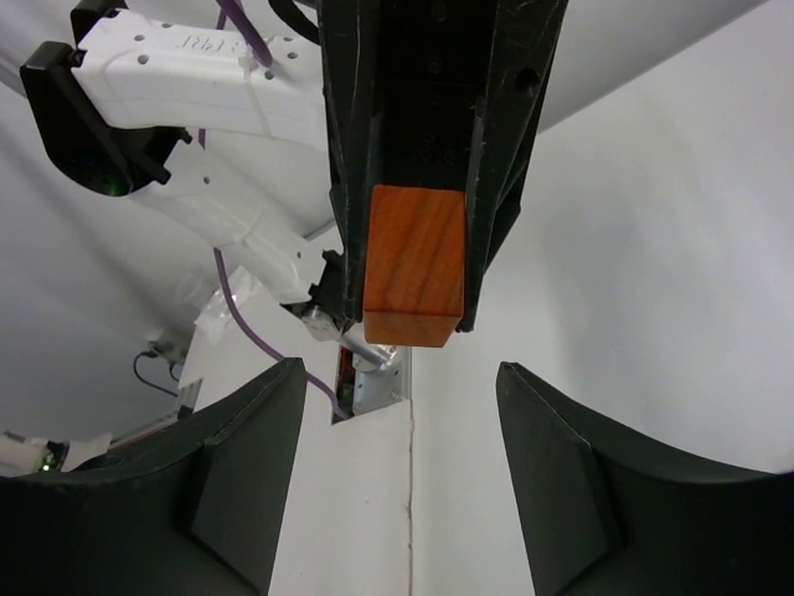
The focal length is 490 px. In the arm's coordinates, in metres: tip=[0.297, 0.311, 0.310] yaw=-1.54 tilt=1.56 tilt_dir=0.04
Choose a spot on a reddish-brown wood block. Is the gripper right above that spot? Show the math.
Reddish-brown wood block: pixel (417, 224)
Going straight down, the gripper lands at: (669, 563)
Gap right in the image ≈ 0.022 m (measured in the arm's xy plane; from this camera angle, the point appears left of the landing spot)
Gap up in the image ≈ 0.037 m
Image right, in the arm's axes = (cos(yaw), sin(yaw)) = (cos(-1.54), sin(-1.54)) = (0.031, -1.000)
Image up, in the arm's axes = (-sin(yaw), cos(yaw)) = (1.000, 0.031)
Move = gap right · image right + gap up · image up = 0.022 · (0.031, -1.000) + 0.037 · (1.000, 0.031) = (0.038, -0.021) m
Goal = tip + move = (0.297, 0.311) + (0.038, -0.021) = (0.335, 0.290) m
Length of the move = √(0.038² + (-0.021)²) = 0.043 m
Lined up (within 0.02 m)? 0.043 ≥ 0.02, so no
